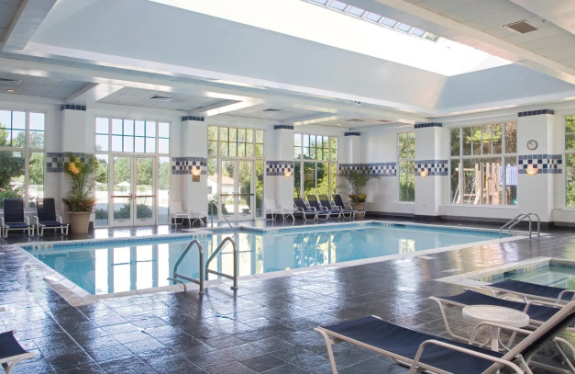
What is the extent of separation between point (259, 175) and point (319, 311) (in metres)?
11.9

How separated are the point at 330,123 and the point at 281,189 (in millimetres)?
3112

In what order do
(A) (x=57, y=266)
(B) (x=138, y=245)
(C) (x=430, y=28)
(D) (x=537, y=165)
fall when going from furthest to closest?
1. (D) (x=537, y=165)
2. (B) (x=138, y=245)
3. (A) (x=57, y=266)
4. (C) (x=430, y=28)

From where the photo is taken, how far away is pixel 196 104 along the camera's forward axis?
42.7 feet

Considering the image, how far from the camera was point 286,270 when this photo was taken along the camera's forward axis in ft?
22.3

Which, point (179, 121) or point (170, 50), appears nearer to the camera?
point (170, 50)

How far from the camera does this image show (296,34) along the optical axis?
9993 mm

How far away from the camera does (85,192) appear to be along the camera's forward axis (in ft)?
40.8

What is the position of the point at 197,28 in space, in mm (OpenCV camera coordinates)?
(-1620, -2858, 8659)

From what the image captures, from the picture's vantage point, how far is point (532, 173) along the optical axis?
45.3ft

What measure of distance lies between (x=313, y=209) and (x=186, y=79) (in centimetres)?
804

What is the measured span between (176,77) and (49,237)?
469cm

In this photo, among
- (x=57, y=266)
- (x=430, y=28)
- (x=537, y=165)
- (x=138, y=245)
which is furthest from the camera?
(x=537, y=165)

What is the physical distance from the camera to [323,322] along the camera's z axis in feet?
14.8

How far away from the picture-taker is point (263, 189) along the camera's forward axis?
1671 cm

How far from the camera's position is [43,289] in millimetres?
5663

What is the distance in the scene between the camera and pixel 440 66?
43.2 feet

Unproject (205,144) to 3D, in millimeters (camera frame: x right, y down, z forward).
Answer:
(-2462, -1273, 14580)

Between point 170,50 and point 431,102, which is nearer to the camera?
point 170,50

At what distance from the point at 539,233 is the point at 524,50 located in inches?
205

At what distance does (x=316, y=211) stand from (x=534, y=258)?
875cm

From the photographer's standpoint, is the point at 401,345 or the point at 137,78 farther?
the point at 137,78

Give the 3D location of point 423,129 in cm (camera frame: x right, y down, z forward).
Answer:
(455, -194, 1638)
